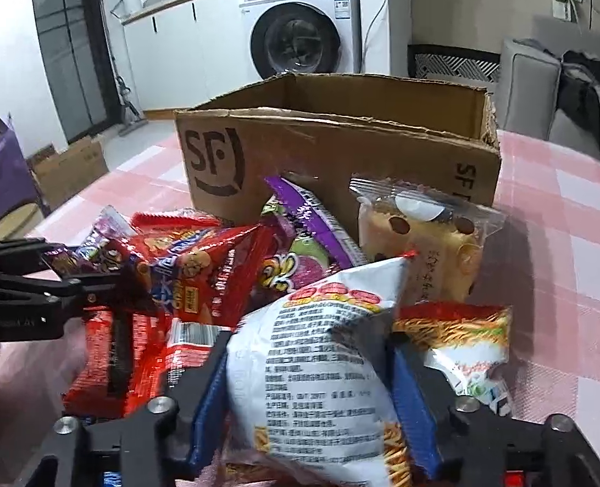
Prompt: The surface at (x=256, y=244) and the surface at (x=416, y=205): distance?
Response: That's roughly 8.6 cm.

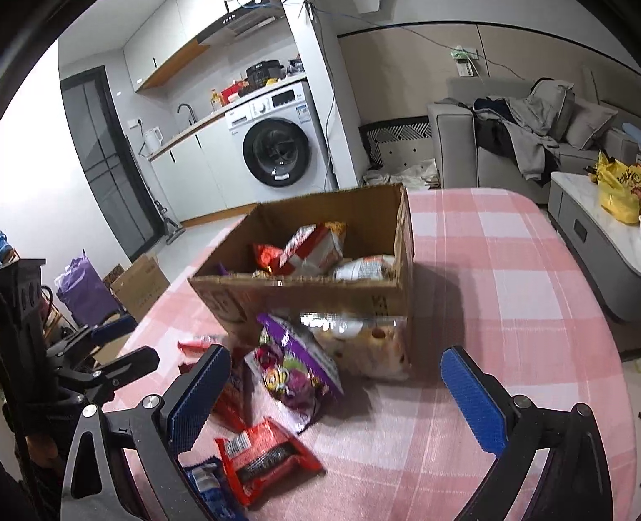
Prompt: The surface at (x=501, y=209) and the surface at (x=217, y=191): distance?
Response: That's roughly 244.7 cm.

